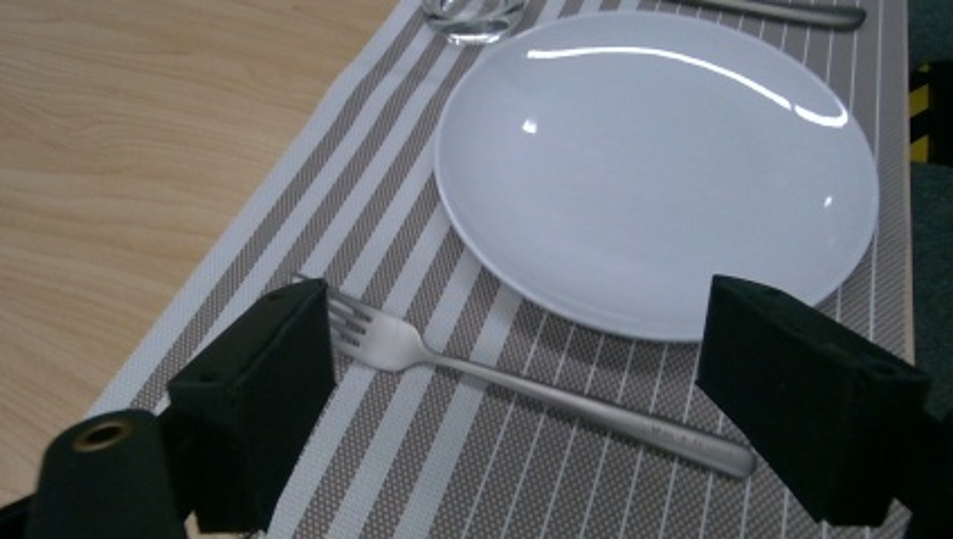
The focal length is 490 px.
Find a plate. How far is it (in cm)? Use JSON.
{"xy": [661, 158], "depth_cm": 24.6}
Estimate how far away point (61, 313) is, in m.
0.227
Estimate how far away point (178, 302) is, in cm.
22.6
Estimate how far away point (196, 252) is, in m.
0.239
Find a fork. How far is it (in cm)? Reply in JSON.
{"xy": [529, 389], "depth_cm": 19.2}
